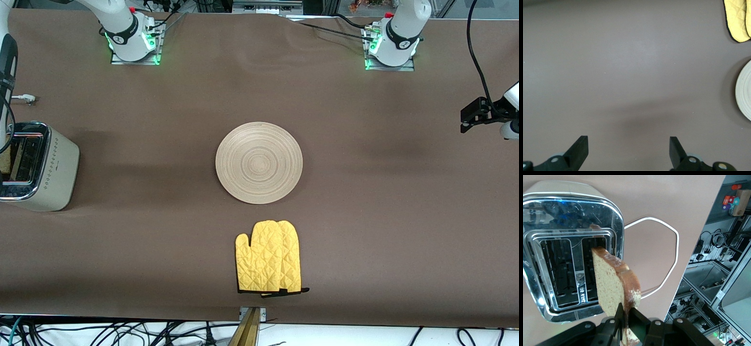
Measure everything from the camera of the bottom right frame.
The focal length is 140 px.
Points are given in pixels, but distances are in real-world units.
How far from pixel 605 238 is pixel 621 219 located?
3.8 centimetres

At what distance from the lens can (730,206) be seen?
1.419 m

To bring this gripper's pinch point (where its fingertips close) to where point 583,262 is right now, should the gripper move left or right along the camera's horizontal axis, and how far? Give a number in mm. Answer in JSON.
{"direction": "left", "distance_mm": 78}

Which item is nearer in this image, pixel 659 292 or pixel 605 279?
pixel 605 279

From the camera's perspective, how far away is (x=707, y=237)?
5.270 feet

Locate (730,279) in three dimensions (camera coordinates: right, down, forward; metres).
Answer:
(0.719, 0.143, 1.062)

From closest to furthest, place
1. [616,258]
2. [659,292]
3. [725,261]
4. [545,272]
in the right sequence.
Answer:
1. [616,258]
2. [545,272]
3. [659,292]
4. [725,261]

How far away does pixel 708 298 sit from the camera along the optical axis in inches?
51.80

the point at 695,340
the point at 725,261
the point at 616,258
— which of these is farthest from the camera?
the point at 725,261

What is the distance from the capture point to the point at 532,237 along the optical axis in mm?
173

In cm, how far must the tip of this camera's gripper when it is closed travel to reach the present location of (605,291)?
6.1

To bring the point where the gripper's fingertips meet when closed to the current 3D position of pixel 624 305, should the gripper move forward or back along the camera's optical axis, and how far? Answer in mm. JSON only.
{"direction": "back", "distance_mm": 18}

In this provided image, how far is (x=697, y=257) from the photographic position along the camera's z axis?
1728mm

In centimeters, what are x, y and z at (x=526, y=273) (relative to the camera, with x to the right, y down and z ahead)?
(-16.0, 1.7, 19.6)

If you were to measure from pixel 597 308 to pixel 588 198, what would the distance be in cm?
21.6

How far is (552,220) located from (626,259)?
325 millimetres

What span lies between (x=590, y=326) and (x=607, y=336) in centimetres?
2.5

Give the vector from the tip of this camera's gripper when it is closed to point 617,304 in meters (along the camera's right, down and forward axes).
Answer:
(-0.014, -0.006, 0.006)

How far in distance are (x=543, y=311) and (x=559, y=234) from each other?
15.4 cm

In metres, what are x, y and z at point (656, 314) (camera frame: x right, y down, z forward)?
(0.103, 0.306, 0.789)

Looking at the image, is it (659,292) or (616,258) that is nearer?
(616,258)

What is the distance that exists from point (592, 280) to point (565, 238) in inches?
3.83

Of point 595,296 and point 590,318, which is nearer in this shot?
point 595,296

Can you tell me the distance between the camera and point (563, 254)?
0.219 m

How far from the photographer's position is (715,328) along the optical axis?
1751 millimetres

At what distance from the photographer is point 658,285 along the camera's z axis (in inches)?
25.27

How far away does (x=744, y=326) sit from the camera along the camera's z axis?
1.112 m
